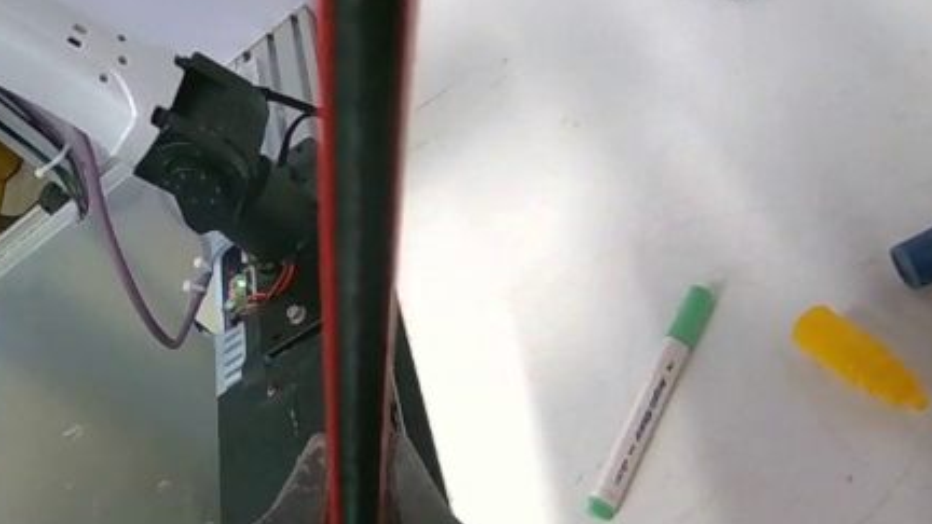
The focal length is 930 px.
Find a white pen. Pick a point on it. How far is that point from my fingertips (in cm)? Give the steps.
Where the fingertips would meet: pixel (362, 454), depth ≈ 14.9 cm
White pen: pixel (695, 307), depth ≈ 44.2 cm
Forward = object depth − fingertip depth = 44.2 − 14.9 = 29.3 cm
Right of the fingertips ≈ 15.6 cm
Down from the fingertips ≈ -3.5 cm
Total distance = √(forward² + right² + down²) = √(29.3² + 15.6² + (-3.5)²) = 33.4 cm
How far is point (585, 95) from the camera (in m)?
0.575
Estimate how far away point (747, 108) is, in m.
0.494
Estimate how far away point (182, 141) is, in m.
0.570
